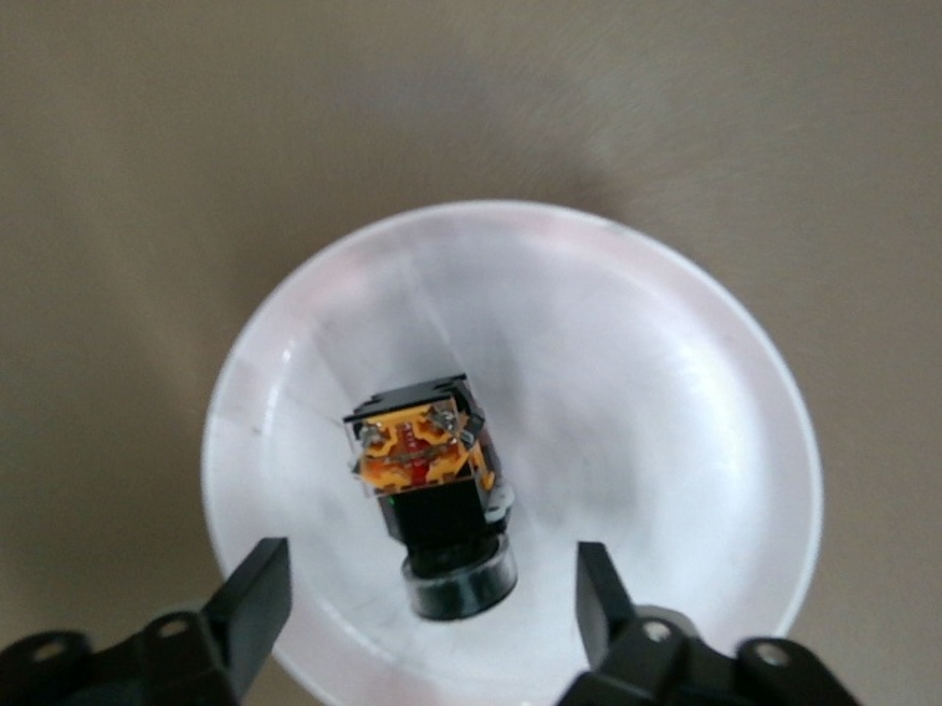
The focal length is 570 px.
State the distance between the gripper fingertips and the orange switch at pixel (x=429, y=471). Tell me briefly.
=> 3.0 centimeters from the fingertips.
